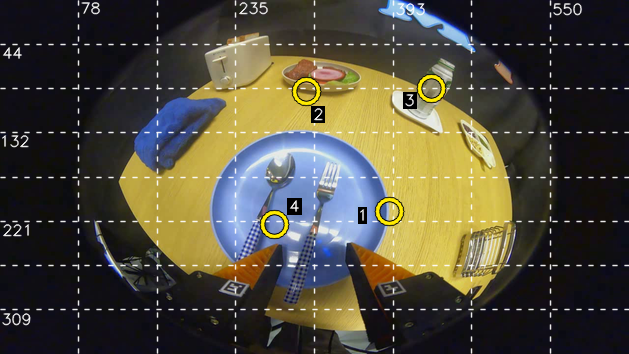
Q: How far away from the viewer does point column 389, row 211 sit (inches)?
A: About 7.8 inches.
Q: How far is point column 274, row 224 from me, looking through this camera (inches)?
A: About 6.9 inches.
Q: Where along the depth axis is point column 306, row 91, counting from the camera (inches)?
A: About 12.7 inches.
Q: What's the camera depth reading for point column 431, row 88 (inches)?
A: About 8.5 inches.
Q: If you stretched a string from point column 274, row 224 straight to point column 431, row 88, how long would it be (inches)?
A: About 16.1 inches.
